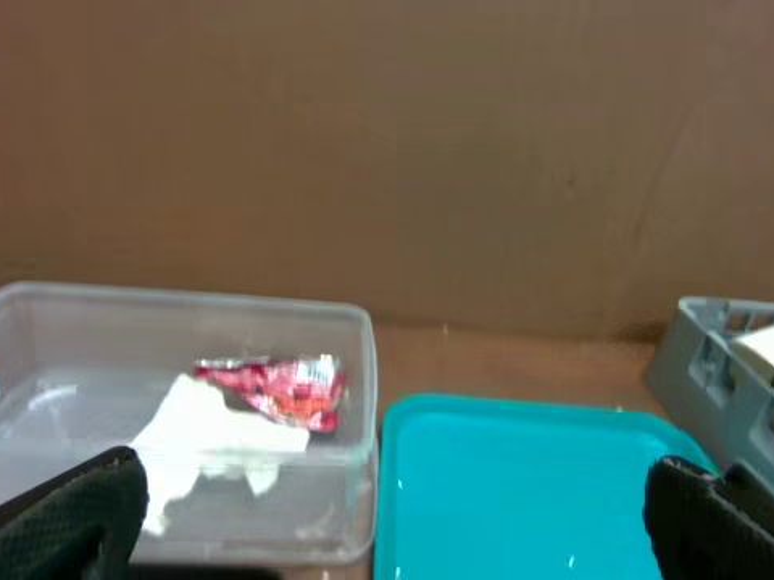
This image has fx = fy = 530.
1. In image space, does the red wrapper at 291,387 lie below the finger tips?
No.
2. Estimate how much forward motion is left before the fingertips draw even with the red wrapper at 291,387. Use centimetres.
That'd be 32.1 cm.
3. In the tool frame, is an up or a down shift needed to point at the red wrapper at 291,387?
You'd move down.
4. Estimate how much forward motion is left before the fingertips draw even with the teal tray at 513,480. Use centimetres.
That'd be 26.3 cm.
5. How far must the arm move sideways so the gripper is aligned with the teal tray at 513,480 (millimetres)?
100 mm right or so.
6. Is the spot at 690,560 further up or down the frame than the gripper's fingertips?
The spot at 690,560 is further down in the frame.
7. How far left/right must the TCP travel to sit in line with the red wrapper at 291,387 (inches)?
It comes to 3.8 in left.
